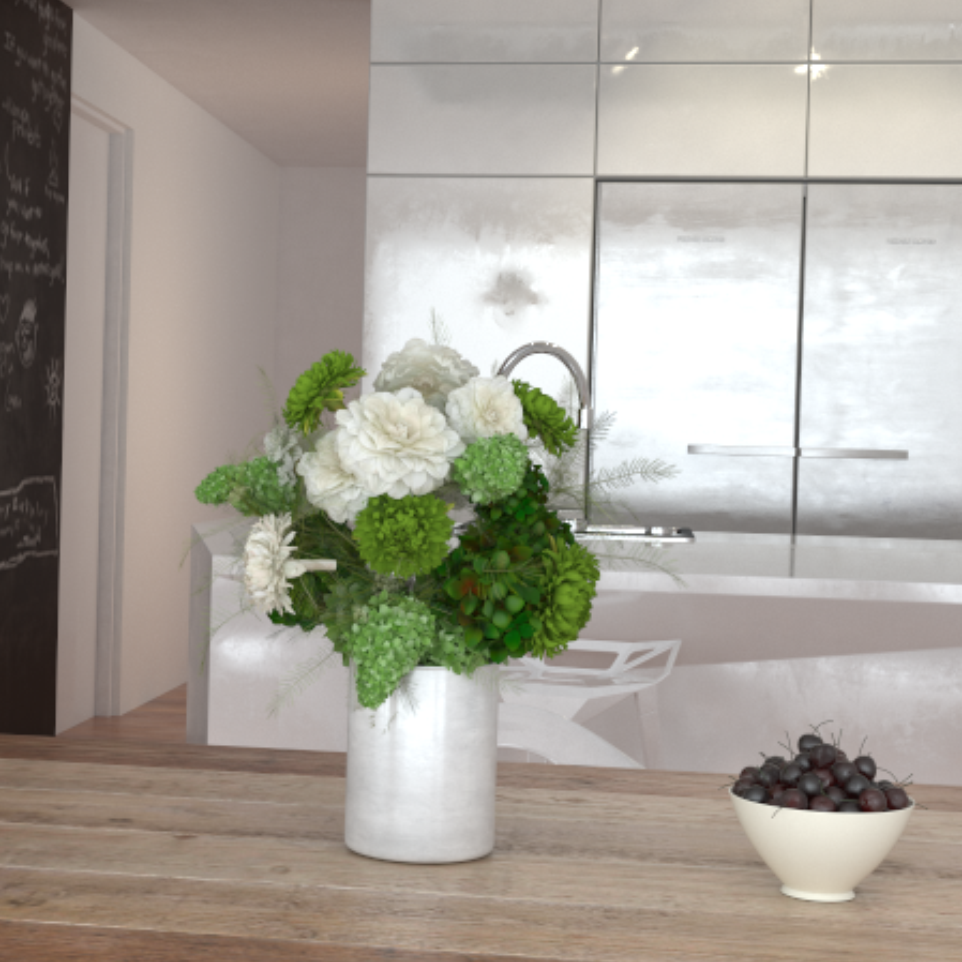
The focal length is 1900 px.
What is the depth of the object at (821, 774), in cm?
153.4
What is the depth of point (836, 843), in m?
1.50
